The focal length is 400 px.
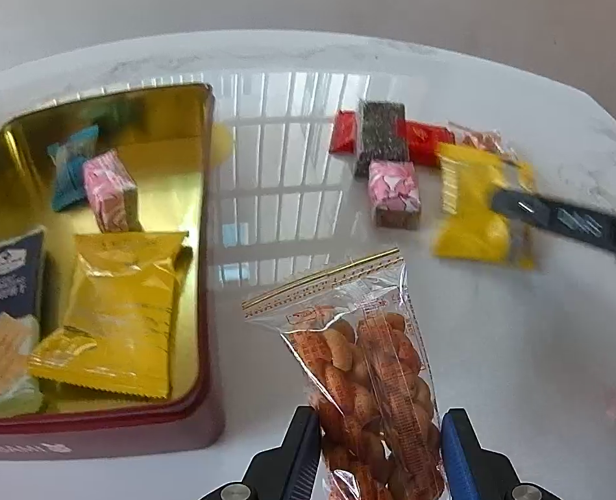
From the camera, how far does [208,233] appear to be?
0.789 ft

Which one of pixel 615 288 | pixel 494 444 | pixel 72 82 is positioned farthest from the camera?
pixel 72 82

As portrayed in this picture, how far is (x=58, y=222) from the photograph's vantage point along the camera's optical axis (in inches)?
9.42

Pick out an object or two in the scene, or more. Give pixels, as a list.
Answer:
- clear snack bag [371,394]

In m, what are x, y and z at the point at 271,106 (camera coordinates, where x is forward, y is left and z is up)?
(0.356, 0.037, 0.133)

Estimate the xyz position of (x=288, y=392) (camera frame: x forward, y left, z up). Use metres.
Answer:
(0.178, 0.010, -0.065)

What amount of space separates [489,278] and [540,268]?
51mm

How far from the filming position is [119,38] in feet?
2.990

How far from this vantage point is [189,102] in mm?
278

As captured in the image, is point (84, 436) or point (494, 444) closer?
point (84, 436)

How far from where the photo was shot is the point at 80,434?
12.7 centimetres

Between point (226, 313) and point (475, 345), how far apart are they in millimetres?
137

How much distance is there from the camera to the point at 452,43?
1119 millimetres

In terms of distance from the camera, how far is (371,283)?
0.427 ft

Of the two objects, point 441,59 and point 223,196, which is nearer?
point 223,196

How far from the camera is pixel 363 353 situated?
11.8cm

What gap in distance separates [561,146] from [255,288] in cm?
40.3

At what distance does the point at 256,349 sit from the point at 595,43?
1675 mm
